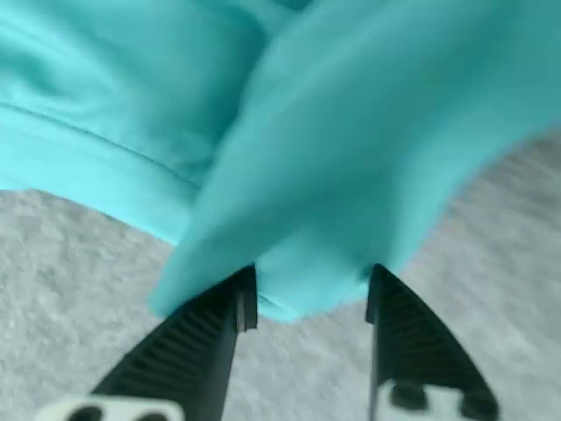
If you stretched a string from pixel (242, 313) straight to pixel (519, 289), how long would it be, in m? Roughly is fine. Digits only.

0.10

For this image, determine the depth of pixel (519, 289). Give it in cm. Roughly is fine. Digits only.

15

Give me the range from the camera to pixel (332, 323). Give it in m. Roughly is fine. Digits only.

0.16

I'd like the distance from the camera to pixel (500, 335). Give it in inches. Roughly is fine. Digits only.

6

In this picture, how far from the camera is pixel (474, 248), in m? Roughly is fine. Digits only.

0.14

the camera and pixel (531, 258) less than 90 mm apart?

No

